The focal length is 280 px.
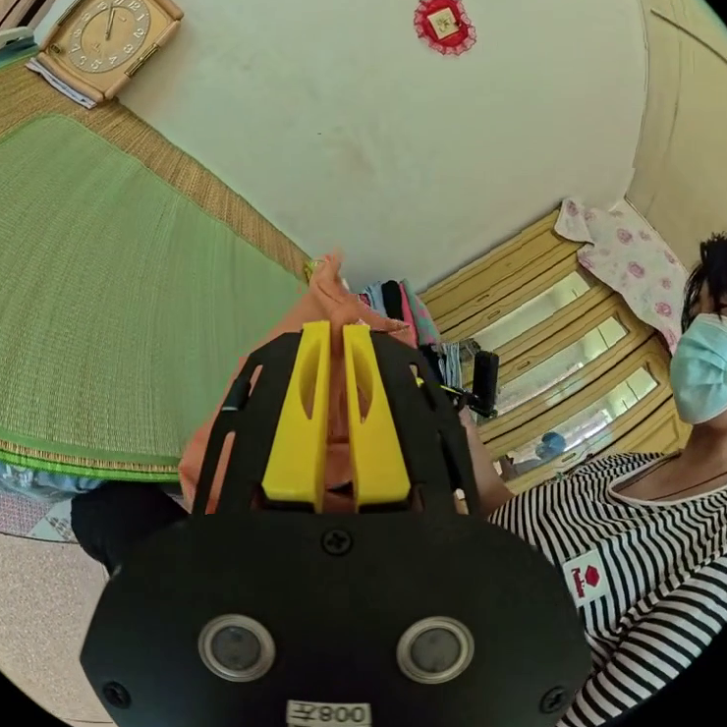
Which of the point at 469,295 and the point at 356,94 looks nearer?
the point at 356,94

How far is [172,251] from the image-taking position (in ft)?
1.817

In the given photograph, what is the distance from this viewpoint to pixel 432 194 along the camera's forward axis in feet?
4.414

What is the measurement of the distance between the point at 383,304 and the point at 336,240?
0.470 metres

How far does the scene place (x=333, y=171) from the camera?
3.435 ft

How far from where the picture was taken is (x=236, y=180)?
2.995 ft

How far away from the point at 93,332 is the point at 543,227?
2.574m

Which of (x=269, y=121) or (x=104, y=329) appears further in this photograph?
(x=269, y=121)

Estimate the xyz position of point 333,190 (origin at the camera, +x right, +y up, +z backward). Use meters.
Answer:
(-0.129, 0.814, -1.137)

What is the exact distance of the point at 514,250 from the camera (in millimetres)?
1860

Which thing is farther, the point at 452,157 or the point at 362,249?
the point at 362,249

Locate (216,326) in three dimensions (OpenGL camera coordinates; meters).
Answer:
(-0.362, 0.086, -0.617)

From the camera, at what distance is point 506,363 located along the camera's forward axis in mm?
1784

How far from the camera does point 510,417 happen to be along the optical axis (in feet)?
5.640

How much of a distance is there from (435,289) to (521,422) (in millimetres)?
1172

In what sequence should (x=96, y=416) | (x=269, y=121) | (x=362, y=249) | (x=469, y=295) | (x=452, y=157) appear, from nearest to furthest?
(x=96, y=416)
(x=269, y=121)
(x=452, y=157)
(x=362, y=249)
(x=469, y=295)

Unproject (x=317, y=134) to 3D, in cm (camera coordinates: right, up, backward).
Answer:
(-16.6, 92.1, -86.4)

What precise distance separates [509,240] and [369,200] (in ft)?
4.259

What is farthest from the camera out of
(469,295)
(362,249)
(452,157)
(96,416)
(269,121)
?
(469,295)

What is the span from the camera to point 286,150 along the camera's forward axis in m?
0.883

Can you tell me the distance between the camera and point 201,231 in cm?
68.7

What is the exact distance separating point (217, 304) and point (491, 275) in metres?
1.917

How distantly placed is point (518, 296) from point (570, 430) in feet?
3.241
